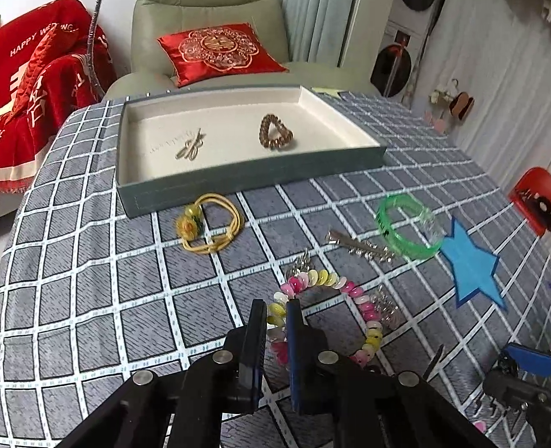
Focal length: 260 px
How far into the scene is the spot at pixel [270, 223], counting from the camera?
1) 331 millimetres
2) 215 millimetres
2) 215 millimetres

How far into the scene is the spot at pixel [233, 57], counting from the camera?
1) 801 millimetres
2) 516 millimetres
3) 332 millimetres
1) 801 millimetres

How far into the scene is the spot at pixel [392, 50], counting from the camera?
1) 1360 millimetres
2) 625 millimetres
1) 1360 millimetres

